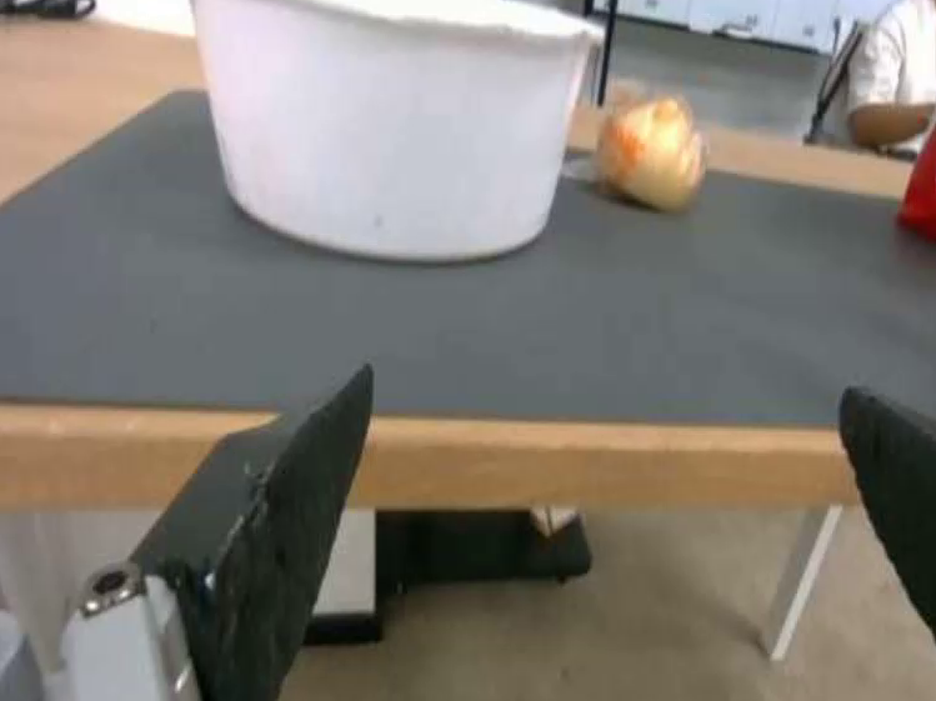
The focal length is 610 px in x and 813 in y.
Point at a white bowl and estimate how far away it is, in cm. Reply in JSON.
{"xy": [393, 108], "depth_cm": 28.0}
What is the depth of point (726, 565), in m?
1.447
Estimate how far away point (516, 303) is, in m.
0.321
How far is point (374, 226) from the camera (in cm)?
30.8
